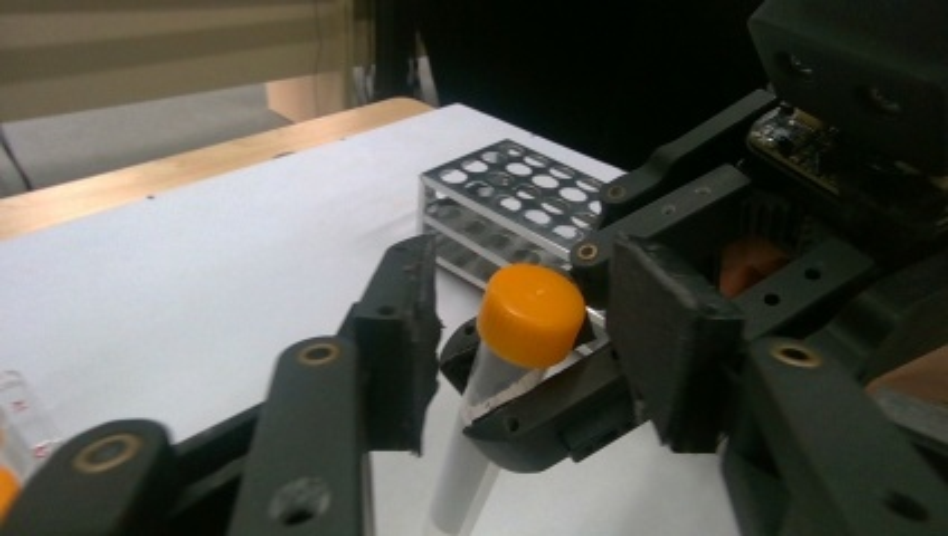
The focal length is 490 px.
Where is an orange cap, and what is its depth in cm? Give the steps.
Pixel: (531, 316)
Edge pixels: (484, 300), (578, 331)
Apparent size = sqrt((578 - 484)**2 + (331 - 300)**2) = 99 px
Actual size ~ 1.9 cm
Distance = focal length * actual size / apparent size = 490 * 1.9 / 99 = 9.4 cm
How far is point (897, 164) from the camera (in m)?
0.109
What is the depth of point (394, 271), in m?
0.091
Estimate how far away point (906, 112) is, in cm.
9.7
